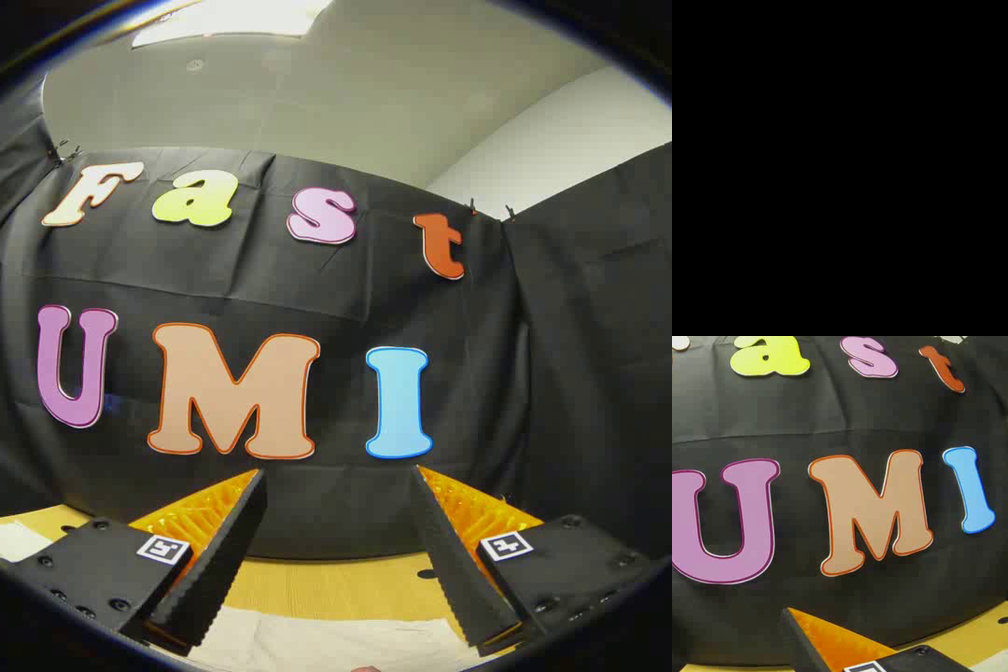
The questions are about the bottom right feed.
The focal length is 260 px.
[INFO] the spot at (x=696, y=670) depth (from camera): 18.6 inches
[INFO] estimated depth of the spot at (x=903, y=579): 23.6 inches
[INFO] range to the spot at (x=884, y=425): 25.2 inches
[INFO] camera depth of the spot at (x=819, y=590): 21.2 inches
[INFO] depth at the spot at (x=742, y=656): 19.9 inches
[INFO] camera depth of the spot at (x=782, y=448): 20.8 inches
